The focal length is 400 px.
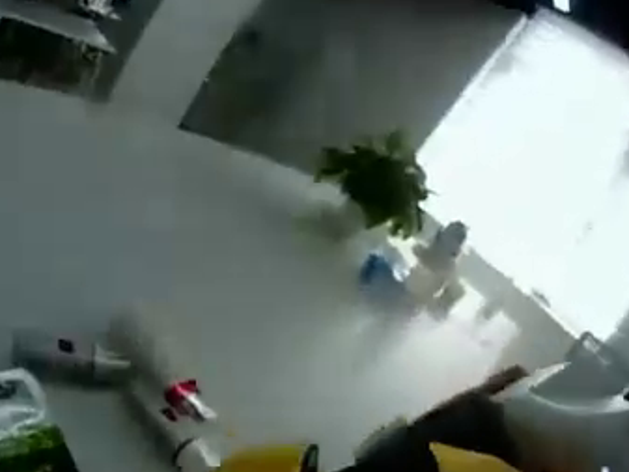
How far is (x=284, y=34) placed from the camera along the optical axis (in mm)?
3035

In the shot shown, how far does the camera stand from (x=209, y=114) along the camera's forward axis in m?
3.40

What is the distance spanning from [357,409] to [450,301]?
0.82 m

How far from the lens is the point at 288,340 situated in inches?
22.73

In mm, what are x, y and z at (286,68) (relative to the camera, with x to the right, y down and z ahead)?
(-259, -1353, 2994)

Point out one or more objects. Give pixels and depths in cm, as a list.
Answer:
- potted plant (379, 178): 116.6 cm
- grey tube (66, 355): 29.4 cm
- red cap (183, 387): 33.9 cm

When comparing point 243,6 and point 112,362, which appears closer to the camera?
point 112,362

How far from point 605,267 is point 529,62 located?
4.601 ft

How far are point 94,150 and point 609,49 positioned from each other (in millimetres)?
2780

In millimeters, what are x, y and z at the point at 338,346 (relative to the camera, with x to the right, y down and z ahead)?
(38, 184, 643)

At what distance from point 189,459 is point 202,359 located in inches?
6.34

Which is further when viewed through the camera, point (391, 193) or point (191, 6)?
point (191, 6)

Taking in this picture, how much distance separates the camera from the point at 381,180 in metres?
1.17

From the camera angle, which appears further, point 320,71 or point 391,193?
point 320,71

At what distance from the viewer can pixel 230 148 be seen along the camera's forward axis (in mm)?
1406

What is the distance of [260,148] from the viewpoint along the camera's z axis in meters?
3.10

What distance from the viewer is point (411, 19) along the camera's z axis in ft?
8.24

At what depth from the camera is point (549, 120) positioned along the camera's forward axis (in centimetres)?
206.1
